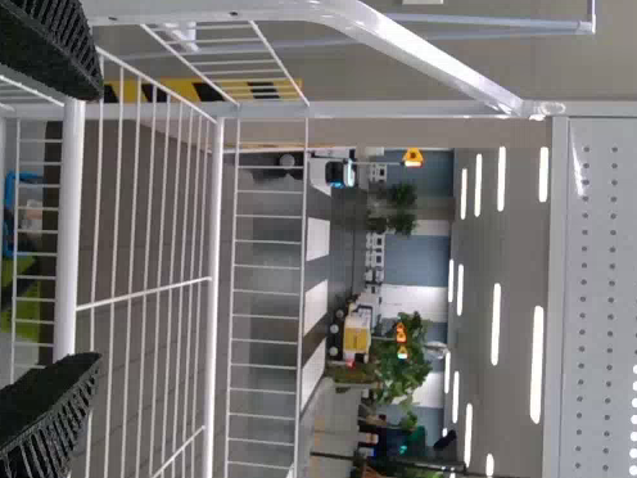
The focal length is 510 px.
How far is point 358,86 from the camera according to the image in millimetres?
1531

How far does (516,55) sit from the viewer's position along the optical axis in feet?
4.74

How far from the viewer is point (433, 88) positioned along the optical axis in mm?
1490

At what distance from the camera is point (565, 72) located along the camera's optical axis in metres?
1.43

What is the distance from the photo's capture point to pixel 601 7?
140.7cm

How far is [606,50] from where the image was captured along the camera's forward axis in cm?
140.8

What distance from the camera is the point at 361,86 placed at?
60.21 inches

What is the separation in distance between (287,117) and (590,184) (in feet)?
1.01

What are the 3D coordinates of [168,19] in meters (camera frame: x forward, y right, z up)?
(0.290, -0.088, 0.129)

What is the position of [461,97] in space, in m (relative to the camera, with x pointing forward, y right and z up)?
(1.466, 0.415, 0.414)

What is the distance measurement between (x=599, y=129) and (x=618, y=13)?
1195 millimetres

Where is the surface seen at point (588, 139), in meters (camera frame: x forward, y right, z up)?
(0.489, 0.261, 0.096)

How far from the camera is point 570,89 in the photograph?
142.7 centimetres

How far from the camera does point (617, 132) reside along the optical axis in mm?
486
